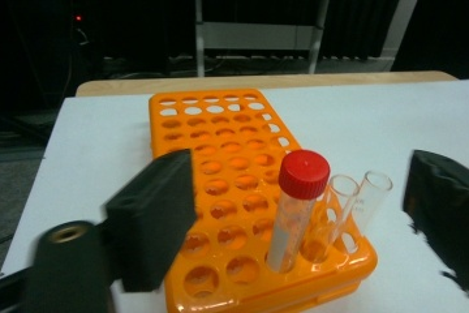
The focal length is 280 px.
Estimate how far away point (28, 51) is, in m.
1.108
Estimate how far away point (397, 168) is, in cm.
33.5
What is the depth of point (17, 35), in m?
1.066
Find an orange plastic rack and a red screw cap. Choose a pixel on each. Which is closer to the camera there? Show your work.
Orange plastic rack: pixel (224, 123), depth ≈ 28.6 cm
Red screw cap: pixel (305, 170), depth ≈ 11.7 cm
Compare the depths: 11.7 < 28.6
Closer to the camera: red screw cap
